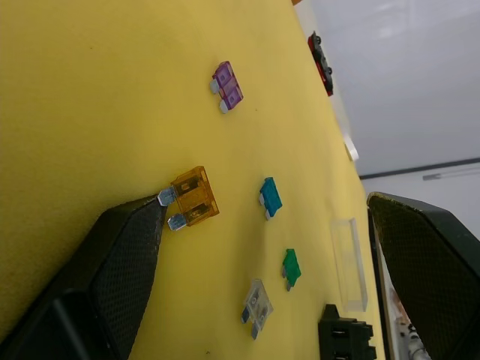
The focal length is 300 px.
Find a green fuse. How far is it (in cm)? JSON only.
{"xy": [291, 268], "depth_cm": 17.2}
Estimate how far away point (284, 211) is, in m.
0.186
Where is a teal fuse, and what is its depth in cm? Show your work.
Location: (271, 198)
Edge pixels: (263, 181), (275, 214)
Apparent span = √((275 − 263)² + (214 − 181)²) = 35 px
Physical span ≈ 2.0 cm
Depth = focal length × physical span ÷ apparent span = 300 × 2.0 ÷ 35 = 17.1 cm
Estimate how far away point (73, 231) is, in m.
0.065
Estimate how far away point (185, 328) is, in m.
0.088
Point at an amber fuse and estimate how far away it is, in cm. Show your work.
Location: (193, 199)
Edge pixels: (178, 177), (197, 223)
Apparent span = √((197 − 178)² + (223 − 177)²) = 50 px
Physical span ≈ 1.6 cm
Depth = focal length × physical span ÷ apparent span = 300 × 1.6 ÷ 50 = 9.6 cm
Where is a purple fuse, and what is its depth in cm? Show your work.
Location: (227, 86)
Edge pixels: (217, 67), (233, 108)
Apparent span = √((233 − 217)² + (108 − 67)²) = 44 px
Physical span ≈ 1.9 cm
Depth = focal length × physical span ÷ apparent span = 300 × 1.9 ÷ 44 = 13.0 cm
